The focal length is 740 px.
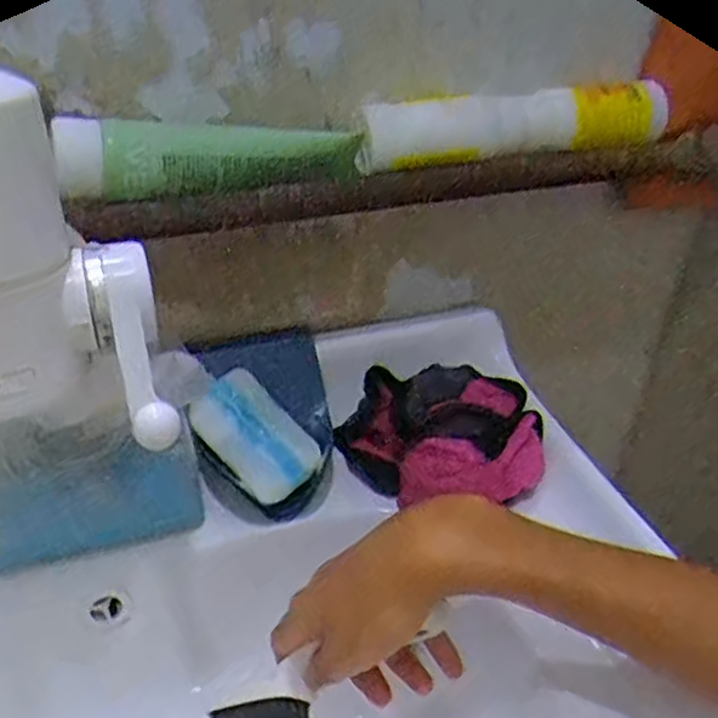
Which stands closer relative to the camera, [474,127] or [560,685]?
[560,685]

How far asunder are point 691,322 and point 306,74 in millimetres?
320

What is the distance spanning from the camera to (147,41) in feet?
1.307

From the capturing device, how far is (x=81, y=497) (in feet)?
1.419

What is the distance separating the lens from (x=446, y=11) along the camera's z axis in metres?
0.437

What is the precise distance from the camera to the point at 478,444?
46.2 cm

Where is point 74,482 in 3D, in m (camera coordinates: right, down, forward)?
(-0.164, 0.071, 0.429)

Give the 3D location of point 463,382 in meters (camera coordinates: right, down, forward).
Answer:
(0.069, 0.016, 0.492)

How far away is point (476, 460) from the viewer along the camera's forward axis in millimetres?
461

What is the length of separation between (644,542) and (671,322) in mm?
197

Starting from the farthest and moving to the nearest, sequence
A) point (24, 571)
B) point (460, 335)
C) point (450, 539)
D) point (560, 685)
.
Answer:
point (460, 335), point (24, 571), point (560, 685), point (450, 539)

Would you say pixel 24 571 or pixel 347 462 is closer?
pixel 24 571

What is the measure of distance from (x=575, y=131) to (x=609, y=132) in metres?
0.058

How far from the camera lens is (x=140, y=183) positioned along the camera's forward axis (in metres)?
0.393

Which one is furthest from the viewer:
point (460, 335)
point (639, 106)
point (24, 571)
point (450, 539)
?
point (460, 335)

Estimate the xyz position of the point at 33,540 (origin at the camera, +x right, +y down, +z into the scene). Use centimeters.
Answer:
(-18.7, 10.4, 42.8)

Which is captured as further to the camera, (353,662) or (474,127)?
(474,127)

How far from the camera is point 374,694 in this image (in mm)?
422

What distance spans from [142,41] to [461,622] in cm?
36.6

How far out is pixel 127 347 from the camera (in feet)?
1.007

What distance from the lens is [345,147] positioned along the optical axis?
17.53 inches

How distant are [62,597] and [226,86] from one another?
12.24 inches

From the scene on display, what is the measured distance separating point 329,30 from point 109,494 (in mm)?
296
